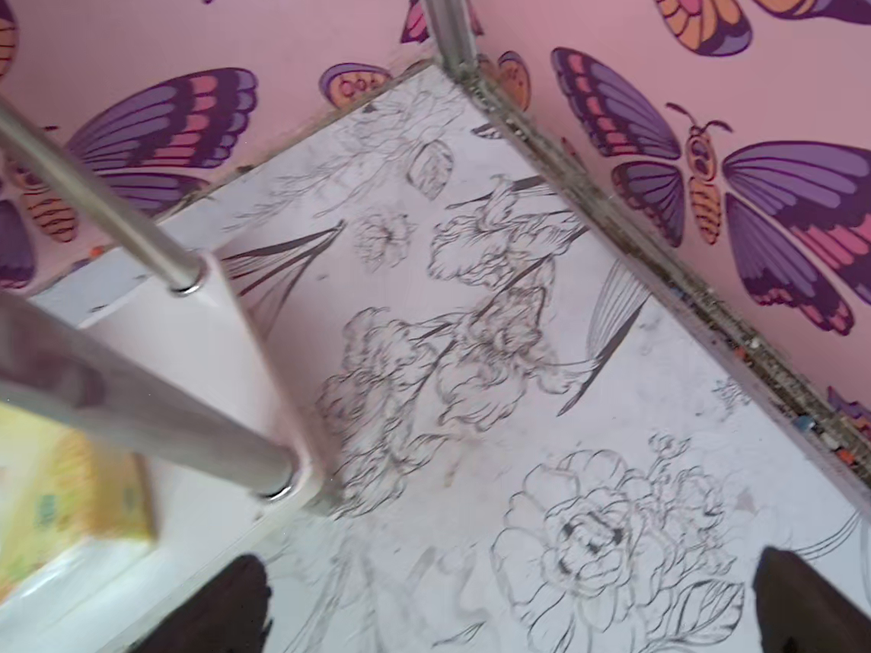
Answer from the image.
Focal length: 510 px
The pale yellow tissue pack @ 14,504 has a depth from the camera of 25.4 centimetres.
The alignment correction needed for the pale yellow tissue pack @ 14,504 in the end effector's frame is 24.8 centimetres to the left and 11.4 centimetres down.
